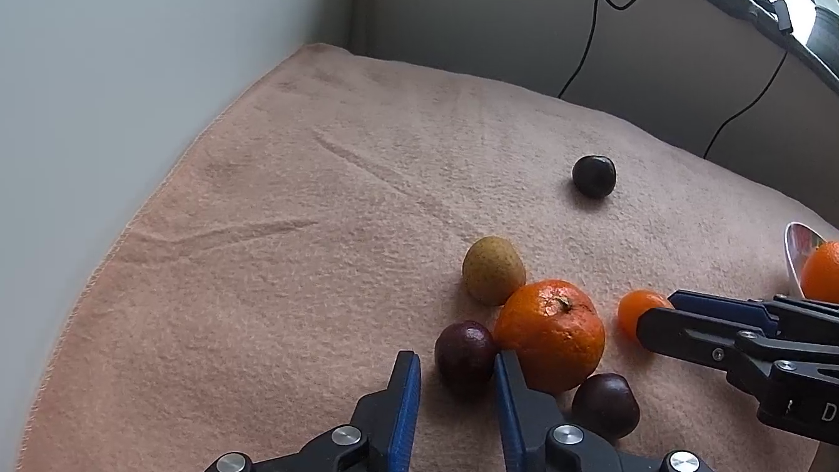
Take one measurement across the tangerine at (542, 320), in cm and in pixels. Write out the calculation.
Real size ≈ 3.9 cm
Edge pixels: (518, 288), (586, 378)
Size in the image = √((586 − 518)² + (378 − 288)²) = 113 px
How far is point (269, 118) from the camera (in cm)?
20.1
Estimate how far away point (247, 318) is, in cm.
12.5
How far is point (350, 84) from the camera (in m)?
0.246
